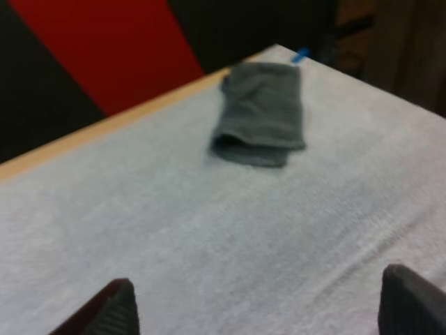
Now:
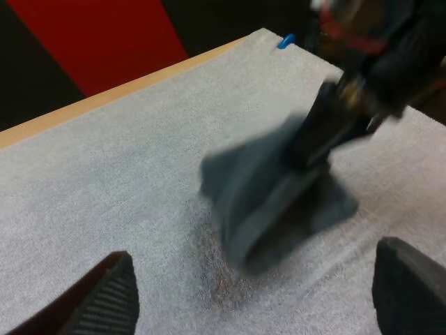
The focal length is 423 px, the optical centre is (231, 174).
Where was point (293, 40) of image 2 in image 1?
[307, 54]
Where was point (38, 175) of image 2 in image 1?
[65, 191]
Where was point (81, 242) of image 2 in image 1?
[104, 251]
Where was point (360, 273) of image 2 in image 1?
[379, 272]
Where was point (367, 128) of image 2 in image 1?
moved
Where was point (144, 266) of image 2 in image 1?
[164, 271]
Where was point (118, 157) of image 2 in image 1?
[138, 171]
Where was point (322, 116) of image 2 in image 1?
moved
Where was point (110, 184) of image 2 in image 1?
[131, 196]
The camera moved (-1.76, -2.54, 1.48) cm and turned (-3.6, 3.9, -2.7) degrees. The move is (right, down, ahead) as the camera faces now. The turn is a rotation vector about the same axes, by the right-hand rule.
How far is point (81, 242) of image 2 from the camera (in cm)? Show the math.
Match in image 1: (104, 251)
Lens distortion: small
Without the rotation = (104, 251) rotated by (3.6, -3.9, 2.7) degrees = (70, 218)
Disparity in y = 218 - 242 = -24 px
Pixels from centre = 218 - 174 = 44 px
Depth = (focal length * move down - pixels from centre * move ahead) / disparity = (423 * (-2.54) - 44 * 1.48) / (-24) = (-1074.42 - 65.12) / (-24) = -1139.54 / (-24) = 47.5 cm
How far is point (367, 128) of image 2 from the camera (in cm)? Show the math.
Match in image 1: it moved, so can't triangulate
Estimated depth: about 33.4 cm
